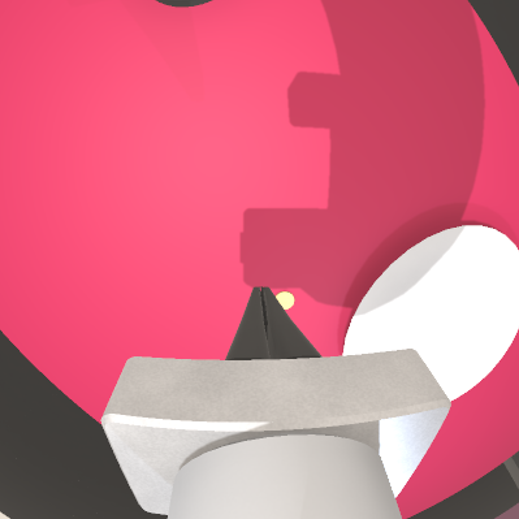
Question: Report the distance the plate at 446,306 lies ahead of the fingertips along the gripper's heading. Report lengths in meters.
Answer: That'd be 0.105 meters.

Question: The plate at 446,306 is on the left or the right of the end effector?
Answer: Pretty sure it's right.

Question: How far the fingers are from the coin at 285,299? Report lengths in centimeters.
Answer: About 13.3 centimeters from the coin at 285,299.

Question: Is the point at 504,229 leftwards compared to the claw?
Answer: Nope

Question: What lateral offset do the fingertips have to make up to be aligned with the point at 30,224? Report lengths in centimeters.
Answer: My estimate is 22.2 centimeters to the left.

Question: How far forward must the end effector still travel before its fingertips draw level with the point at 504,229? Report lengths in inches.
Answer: 4.3 inches more.

